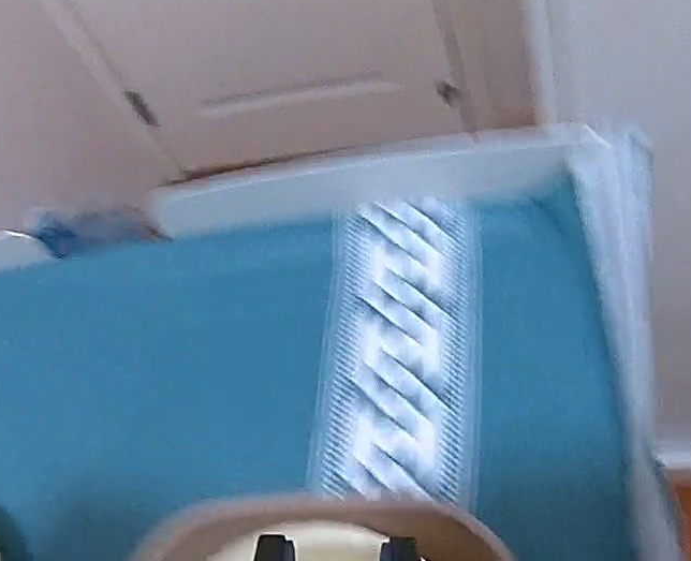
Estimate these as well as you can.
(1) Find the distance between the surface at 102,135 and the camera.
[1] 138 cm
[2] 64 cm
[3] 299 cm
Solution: 1
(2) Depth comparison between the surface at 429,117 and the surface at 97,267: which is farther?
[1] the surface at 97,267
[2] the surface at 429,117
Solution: 2
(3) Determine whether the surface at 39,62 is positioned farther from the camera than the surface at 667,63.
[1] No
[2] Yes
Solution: 2
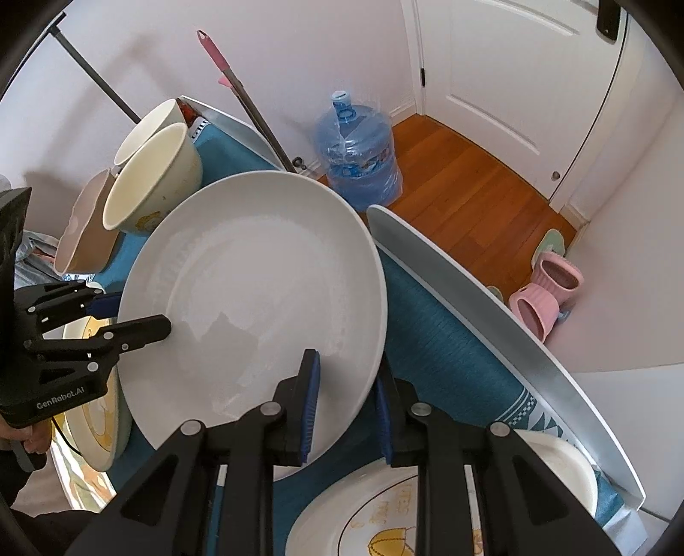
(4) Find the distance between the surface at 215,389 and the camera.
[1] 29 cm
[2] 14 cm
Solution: 2
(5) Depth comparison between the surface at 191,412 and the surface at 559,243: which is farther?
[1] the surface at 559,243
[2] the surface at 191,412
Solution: 1
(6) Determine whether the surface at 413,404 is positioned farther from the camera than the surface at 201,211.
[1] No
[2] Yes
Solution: 1
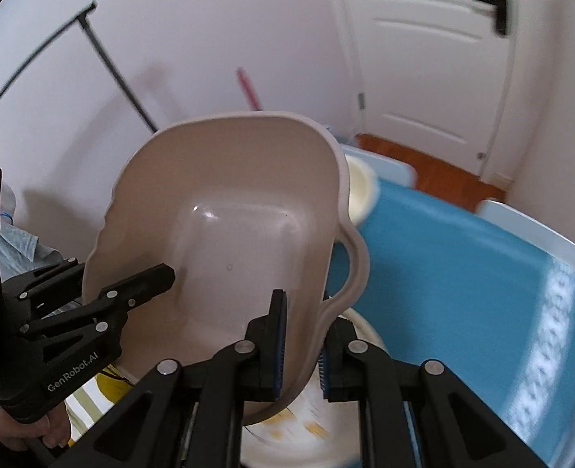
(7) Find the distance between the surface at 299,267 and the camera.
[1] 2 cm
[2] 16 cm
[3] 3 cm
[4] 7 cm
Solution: 2
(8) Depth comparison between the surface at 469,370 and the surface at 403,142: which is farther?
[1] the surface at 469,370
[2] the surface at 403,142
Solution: 2
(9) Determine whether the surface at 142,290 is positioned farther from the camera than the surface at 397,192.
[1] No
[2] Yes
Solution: 1
